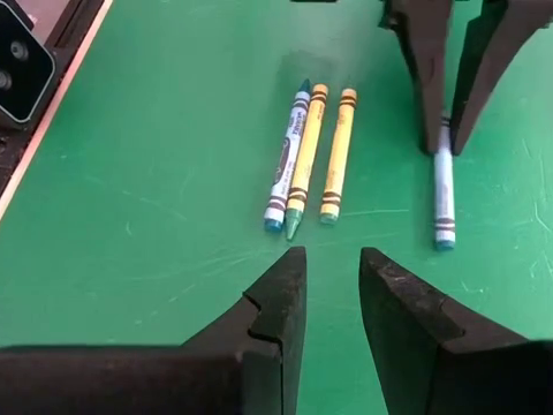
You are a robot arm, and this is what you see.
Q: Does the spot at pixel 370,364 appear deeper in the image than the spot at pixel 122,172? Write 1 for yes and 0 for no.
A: 0
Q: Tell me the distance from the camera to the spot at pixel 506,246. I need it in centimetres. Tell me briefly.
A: 17.6 centimetres or so.
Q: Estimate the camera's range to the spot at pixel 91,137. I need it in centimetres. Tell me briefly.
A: 20.2 centimetres, roughly.
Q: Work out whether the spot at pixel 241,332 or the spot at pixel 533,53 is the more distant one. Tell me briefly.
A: I'd go with the spot at pixel 533,53.
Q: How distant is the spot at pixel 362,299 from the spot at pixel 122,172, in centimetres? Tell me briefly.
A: Estimated: 14.3 centimetres.
